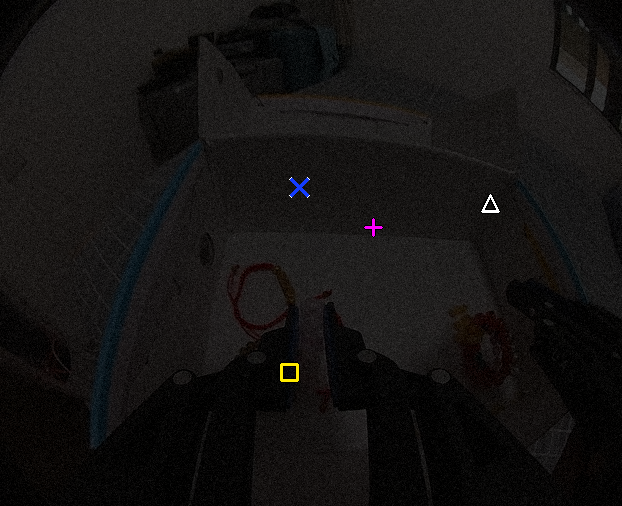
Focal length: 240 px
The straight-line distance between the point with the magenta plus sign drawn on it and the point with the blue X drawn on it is 9.8 centimetres.
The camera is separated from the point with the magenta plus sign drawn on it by 26.3 centimetres.
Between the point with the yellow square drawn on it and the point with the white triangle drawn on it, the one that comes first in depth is the point with the yellow square drawn on it.
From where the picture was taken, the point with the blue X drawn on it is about 21.9 centimetres away.
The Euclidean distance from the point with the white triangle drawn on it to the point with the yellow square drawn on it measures 28.8 centimetres.
